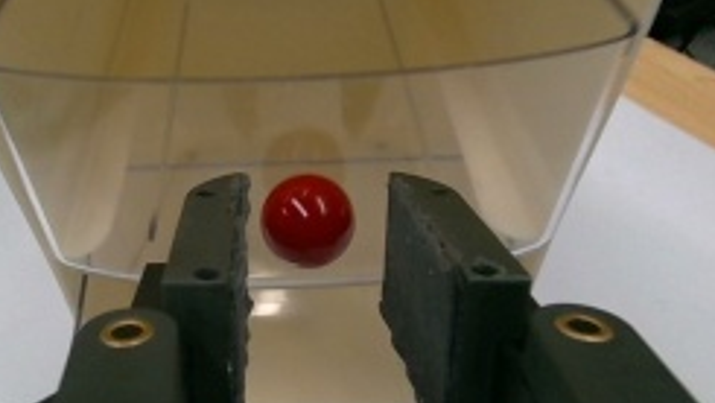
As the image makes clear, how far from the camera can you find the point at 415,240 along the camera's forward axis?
0.297 feet

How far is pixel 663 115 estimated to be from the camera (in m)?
0.406

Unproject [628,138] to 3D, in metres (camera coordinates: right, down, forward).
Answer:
(0.147, -0.035, 0.372)

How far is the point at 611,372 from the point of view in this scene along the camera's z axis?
0.067 m

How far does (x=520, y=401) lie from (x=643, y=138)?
13.03 inches

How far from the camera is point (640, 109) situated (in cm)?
39.4

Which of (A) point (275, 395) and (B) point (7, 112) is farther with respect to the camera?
(A) point (275, 395)

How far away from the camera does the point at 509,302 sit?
7.7 centimetres

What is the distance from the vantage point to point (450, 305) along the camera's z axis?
78 millimetres

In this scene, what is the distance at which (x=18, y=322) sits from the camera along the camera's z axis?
25.9 cm

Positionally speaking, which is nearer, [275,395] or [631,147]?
[275,395]

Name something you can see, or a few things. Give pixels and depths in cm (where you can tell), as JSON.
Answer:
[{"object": "red knob", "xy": [307, 220], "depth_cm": 11.5}, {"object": "clear curved door", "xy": [304, 124]}]

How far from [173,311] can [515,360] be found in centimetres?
4.0

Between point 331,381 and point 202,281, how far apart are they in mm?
174

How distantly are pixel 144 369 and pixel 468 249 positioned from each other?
0.042 m

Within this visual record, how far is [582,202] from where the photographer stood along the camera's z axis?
1.098ft

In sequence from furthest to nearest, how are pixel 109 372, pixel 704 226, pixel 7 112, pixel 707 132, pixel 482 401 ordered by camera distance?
1. pixel 707 132
2. pixel 704 226
3. pixel 7 112
4. pixel 482 401
5. pixel 109 372

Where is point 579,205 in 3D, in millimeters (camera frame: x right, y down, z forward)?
(108, 2, 333)
